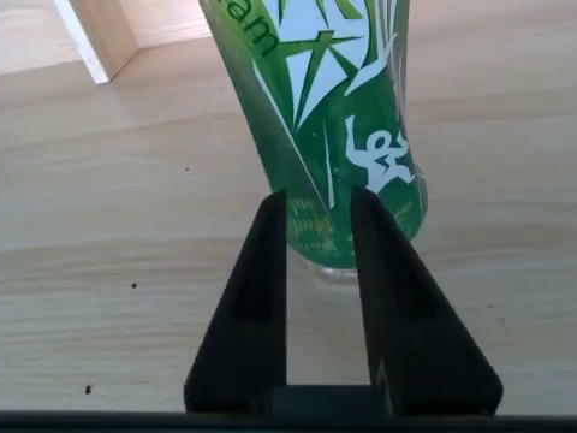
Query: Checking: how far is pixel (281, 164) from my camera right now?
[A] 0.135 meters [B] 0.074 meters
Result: A
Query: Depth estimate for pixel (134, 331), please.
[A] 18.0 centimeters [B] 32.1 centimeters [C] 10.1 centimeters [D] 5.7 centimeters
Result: A
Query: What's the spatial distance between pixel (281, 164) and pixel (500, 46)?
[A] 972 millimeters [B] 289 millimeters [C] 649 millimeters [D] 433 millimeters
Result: B
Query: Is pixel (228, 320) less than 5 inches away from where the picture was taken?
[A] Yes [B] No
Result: A
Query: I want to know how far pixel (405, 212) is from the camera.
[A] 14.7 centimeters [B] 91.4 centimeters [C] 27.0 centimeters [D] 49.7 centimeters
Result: A
